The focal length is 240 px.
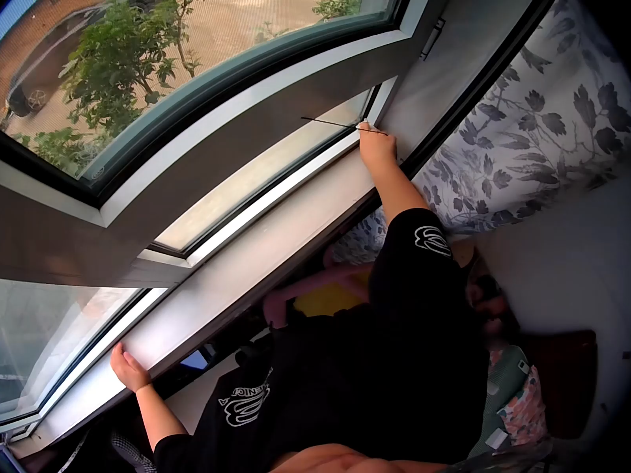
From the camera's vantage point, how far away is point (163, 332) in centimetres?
44.9

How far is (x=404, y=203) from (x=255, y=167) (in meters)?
0.356

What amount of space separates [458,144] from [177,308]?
1.997 feet

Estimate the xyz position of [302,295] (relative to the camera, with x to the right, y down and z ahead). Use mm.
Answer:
(-73, 340, 1361)

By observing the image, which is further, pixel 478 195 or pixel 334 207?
pixel 334 207

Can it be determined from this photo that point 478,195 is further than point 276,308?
No

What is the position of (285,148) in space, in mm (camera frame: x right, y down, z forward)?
(-73, -223, 578)

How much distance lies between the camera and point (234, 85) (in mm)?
187

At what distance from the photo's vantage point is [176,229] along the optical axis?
1.650 ft

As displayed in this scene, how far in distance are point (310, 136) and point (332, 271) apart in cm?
91.9

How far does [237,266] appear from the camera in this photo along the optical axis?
1.638 ft

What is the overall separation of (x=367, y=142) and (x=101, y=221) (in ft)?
1.631

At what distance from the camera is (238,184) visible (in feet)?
1.805

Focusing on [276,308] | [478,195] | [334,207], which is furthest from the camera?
[276,308]

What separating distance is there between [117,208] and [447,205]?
427 millimetres

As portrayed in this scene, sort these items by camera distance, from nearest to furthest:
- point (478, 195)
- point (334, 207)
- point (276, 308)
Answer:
point (478, 195) < point (334, 207) < point (276, 308)

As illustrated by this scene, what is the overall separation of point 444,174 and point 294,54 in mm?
266

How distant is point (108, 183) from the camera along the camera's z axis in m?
0.157

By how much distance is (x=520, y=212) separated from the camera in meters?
0.225

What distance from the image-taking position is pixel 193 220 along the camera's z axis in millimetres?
514

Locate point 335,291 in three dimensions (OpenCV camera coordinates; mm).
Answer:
(118, 314, 1361)

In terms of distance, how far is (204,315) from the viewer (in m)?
0.468
